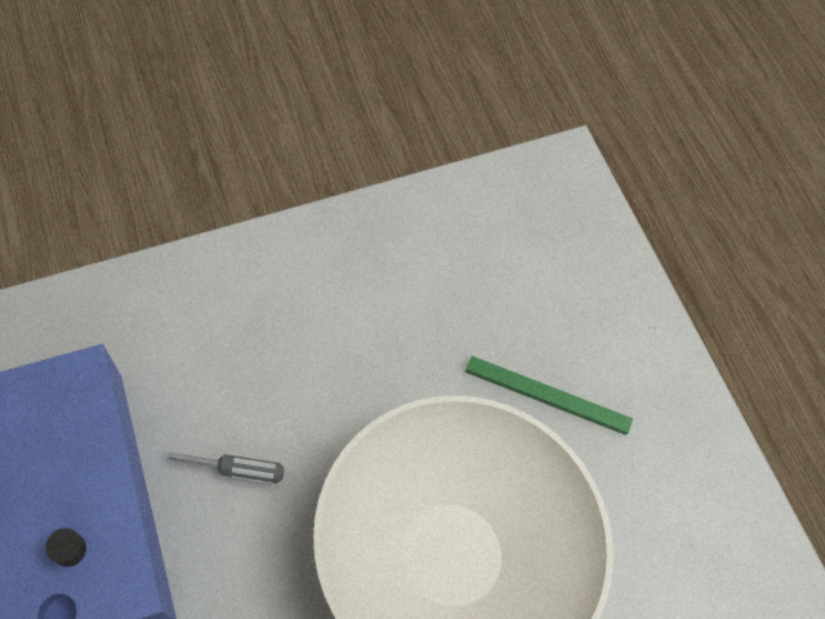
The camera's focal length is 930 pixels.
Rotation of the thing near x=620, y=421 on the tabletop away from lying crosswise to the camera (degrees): 21
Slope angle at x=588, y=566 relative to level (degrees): 55
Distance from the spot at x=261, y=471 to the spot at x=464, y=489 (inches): 4.9
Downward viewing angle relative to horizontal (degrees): 65
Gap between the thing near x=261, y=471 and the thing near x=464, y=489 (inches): 2.0
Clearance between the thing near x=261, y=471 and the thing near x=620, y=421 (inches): 5.3
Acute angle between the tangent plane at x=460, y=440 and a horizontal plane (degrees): 47
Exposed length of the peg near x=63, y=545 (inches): 0.5
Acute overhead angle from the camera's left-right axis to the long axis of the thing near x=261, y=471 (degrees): 7
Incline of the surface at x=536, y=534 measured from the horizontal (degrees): 42
